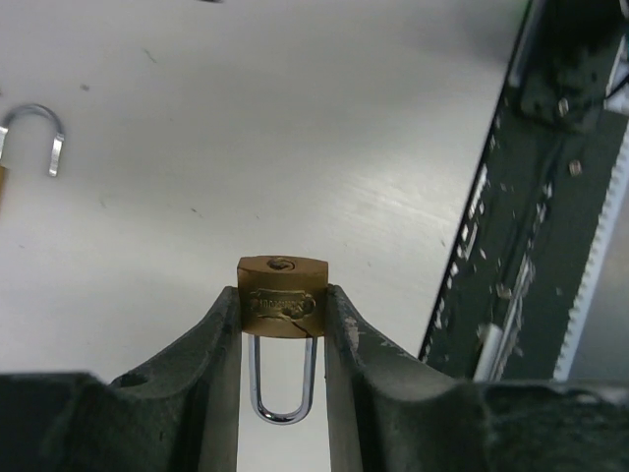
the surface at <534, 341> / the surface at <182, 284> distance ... 0.314 m.
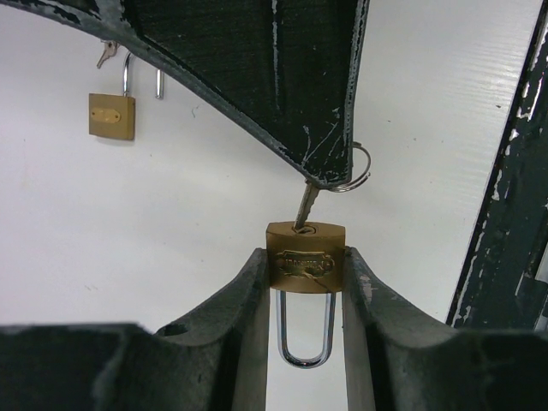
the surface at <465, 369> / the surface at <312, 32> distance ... 0.094 m.
